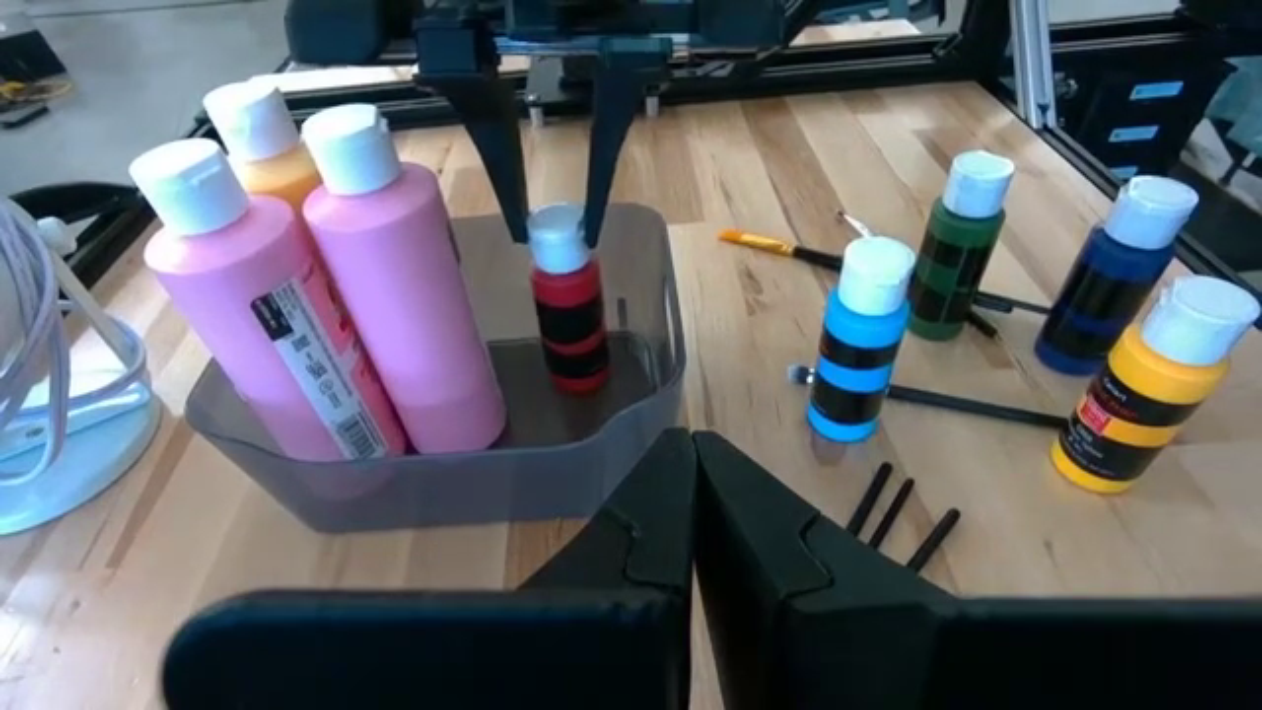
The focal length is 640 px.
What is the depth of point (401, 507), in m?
0.28
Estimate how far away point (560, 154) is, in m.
0.55
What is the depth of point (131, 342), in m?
0.33
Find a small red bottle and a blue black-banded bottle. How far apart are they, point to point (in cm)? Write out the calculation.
Small red bottle: at (566, 298), depth ≈ 29.4 cm
Blue black-banded bottle: at (1128, 249), depth ≈ 27.9 cm
Difference in the image plane ≈ 25.0 cm
Depth difference = 29.4 - 27.9 = 1.5 cm
Total distance = √(difference in the image plane² + depth difference²) = √(25.0² + 1.5²) = 25.0 cm
